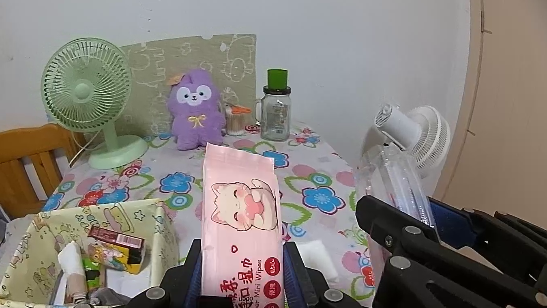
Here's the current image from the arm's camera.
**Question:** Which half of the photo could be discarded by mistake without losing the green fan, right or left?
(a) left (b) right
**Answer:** (b)

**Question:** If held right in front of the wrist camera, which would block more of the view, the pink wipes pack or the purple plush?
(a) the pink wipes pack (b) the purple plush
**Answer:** (b)

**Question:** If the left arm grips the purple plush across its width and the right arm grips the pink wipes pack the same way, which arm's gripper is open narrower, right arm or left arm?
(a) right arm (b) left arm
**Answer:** (a)

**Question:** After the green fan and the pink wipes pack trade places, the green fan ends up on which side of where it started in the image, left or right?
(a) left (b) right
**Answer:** (b)

